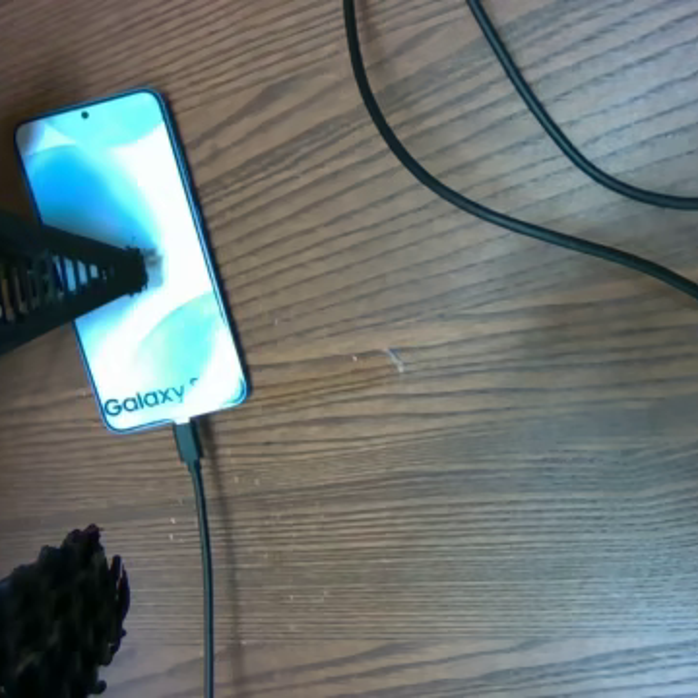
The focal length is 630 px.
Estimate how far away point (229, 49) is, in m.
0.288
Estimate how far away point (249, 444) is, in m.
0.328
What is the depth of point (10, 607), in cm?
7.1
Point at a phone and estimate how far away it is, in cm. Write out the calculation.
Location: (109, 187)
Opposite edges: (85, 104), (180, 421)
Apparent size = √((180 − 85)² + (421 − 104)²) = 331 px
Physical size ≈ 16.4 cm
Distance = focal length × physical size / apparent size = 630 × 16.4 / 331 = 31.2 cm
